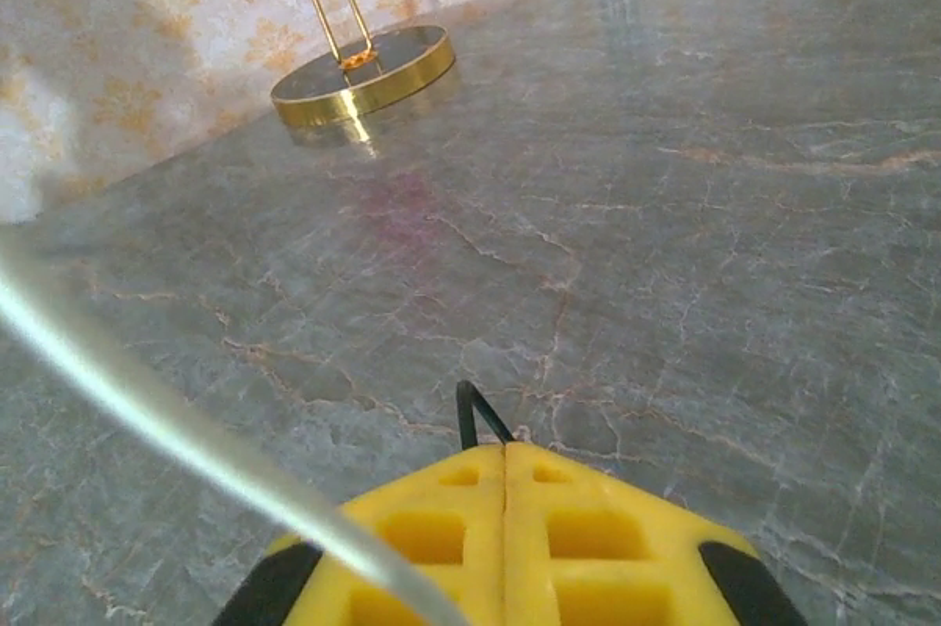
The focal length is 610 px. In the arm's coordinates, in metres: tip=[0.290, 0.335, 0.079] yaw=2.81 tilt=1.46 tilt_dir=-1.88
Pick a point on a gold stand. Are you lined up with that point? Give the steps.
Gold stand: at (362, 69)
Spot straight below the gripper: below the picture
Error right in the picture: about -0.125 m
Error up in the picture: about 0.420 m
Picture right, in the arm's axes = (cos(yaw), sin(yaw)) = (cos(2.81), sin(2.81)) = (-0.946, 0.326)
Picture up, in the arm's axes = (-sin(yaw), cos(yaw)) = (-0.326, -0.946)
Move = error right * picture right + error up * picture up = -0.125 * (-0.946, 0.326) + 0.420 * (-0.326, -0.946) = (-0.019, -0.438) m
Goal = tip + move = (0.290, 0.335) + (-0.019, -0.438) = (0.271, -0.103) m
Length of the move = sqrt((-0.019)^2 + (-0.438)^2) = 0.438 m
Lined up (within 0.02 m)? 0.438 >= 0.02, so no
